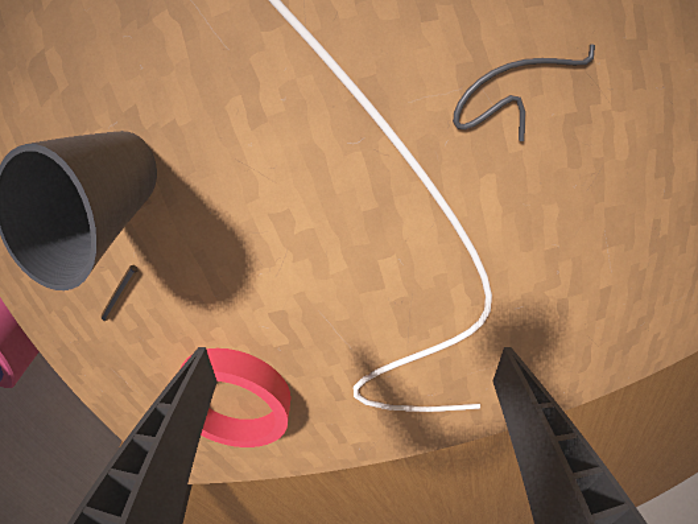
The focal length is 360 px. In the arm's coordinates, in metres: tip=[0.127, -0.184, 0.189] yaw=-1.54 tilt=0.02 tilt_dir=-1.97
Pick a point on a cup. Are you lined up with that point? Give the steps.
Cup: pixel (56, 206)
Spot straight below the gripper: (351, 243)
Error right in the picture: about -0.162 m
Error up in the picture: about 0.049 m
Picture right, in the arm's axes = (cos(yaw), sin(yaw)) = (cos(-1.54), sin(-1.54)) = (0.031, -1.000)
Picture up, in the arm's axes = (-sin(yaw), cos(yaw)) = (1.000, 0.031)
Move = error right * picture right + error up * picture up = -0.162 * (0.031, -1.000) + 0.049 * (1.000, 0.031) = (0.044, 0.164) m
New position = tip + move = (0.127, -0.184) + (0.044, 0.164) = (0.171, -0.020) m
Length of the move = sqrt(0.044^2 + 0.164^2) = 0.170 m
Lined up (within 0.02 m)? 0.170 >= 0.02, so no
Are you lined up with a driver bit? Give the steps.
Driver bit: pixel (119, 292)
Spot straight below the gripper: (351, 243)
Error right in the picture: about -0.162 m
Error up in the picture: about -0.028 m
Picture right, in the arm's axes = (cos(yaw), sin(yaw)) = (cos(-1.54), sin(-1.54)) = (0.031, -1.000)
Picture up, in the arm's axes = (-sin(yaw), cos(yaw)) = (1.000, 0.031)
Move = error right * picture right + error up * picture up = -0.162 * (0.031, -1.000) + (-0.028) * (1.000, 0.031) = (-0.033, 0.161) m
New position = tip + move = (0.127, -0.184) + (-0.033, 0.161) = (0.094, -0.023) m
Length of the move = sqrt((-0.033)^2 + 0.161^2) = 0.164 m
Lined up (within 0.02 m)? 0.164 >= 0.02, so no
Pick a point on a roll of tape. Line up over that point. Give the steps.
Roll of tape: pixel (257, 382)
Spot straight below the gripper: (351, 243)
Error right in the picture: about -0.066 m
Error up in the picture: about -0.093 m
Picture right, in the arm's axes = (cos(yaw), sin(yaw)) = (cos(-1.54), sin(-1.54)) = (0.031, -1.000)
Picture up, in the arm's axes = (-sin(yaw), cos(yaw)) = (1.000, 0.031)
Move = error right * picture right + error up * picture up = -0.066 * (0.031, -1.000) + (-0.093) * (1.000, 0.031) = (-0.095, 0.063) m
New position = tip + move = (0.127, -0.184) + (-0.095, 0.063) = (0.032, -0.121) m
Length of the move = sqrt((-0.095)^2 + 0.063^2) = 0.114 m
Lined up before the move (within 0.02 m)? 0.114 >= 0.02, so no
